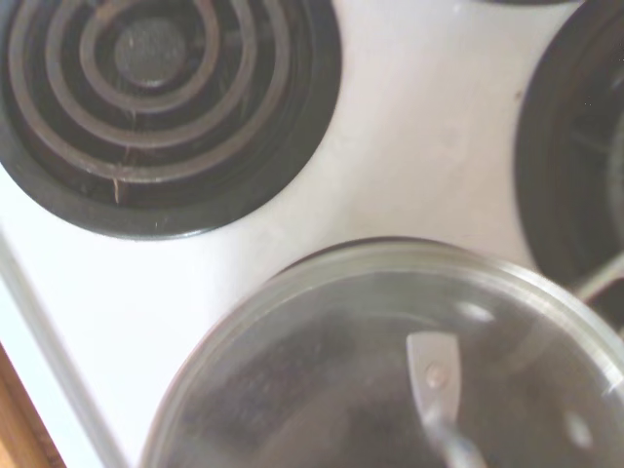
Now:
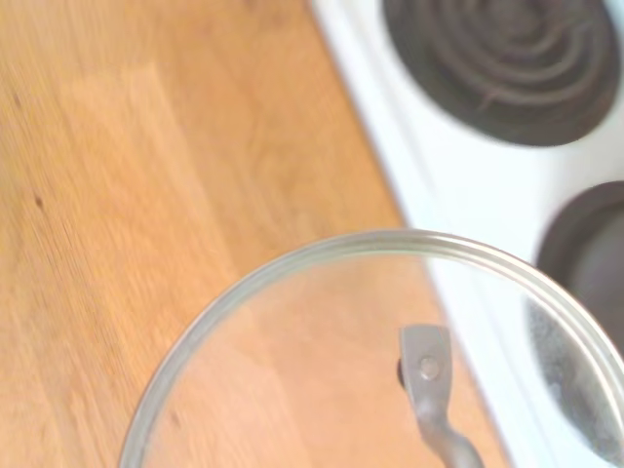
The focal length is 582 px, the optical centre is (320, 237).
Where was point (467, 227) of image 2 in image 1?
[102, 370]
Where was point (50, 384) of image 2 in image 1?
out of view
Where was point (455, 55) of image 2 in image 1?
[64, 139]
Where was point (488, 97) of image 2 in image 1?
[115, 182]
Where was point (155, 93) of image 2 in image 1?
out of view
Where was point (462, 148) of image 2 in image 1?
[90, 262]
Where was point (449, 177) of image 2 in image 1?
[73, 308]
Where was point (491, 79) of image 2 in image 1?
[119, 157]
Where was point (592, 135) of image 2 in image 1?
[289, 187]
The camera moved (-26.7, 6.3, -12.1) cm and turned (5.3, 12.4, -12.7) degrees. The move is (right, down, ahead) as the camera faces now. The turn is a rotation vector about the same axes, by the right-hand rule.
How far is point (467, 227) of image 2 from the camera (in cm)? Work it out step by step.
Match in image 1: (102, 370)
Lens distortion: small
With the camera's turn undone = (102, 370) rotated by (-5.3, -12.4, 12.7) degrees = (-99, 373)
Disparity in x = -99 - 467 = -566 px
Pixels from centre = -99 - 320 = -419 px
Depth = (focal length * move right - pixels from centre * move ahead) / disparity = (582 * (-26.7) - (-419) * (-12.1)) / (-566) = (-15539.4 - 5069.9) / (-566) = -20609.3 / (-566) = 36.4 cm
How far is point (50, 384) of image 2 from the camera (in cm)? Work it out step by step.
Match in image 1: out of view, so can't triangulate
Depth ~ 26.2 cm
